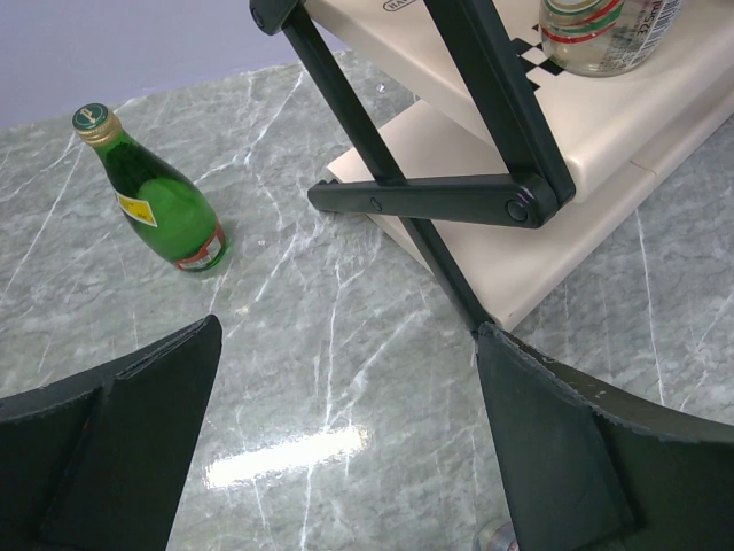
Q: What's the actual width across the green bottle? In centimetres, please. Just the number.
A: 5.4
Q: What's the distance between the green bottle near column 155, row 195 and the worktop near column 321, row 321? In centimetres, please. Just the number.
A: 18.1
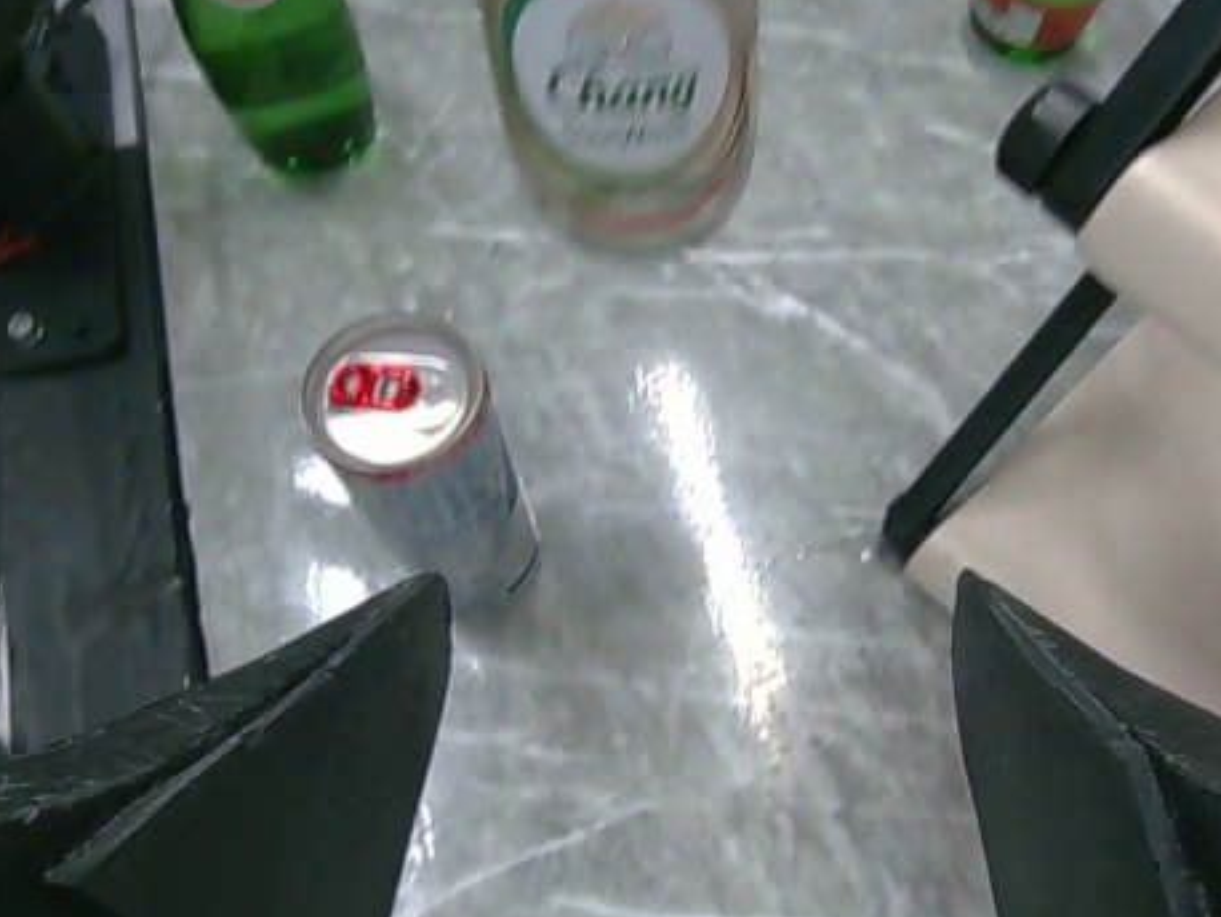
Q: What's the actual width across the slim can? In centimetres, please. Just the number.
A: 4.7
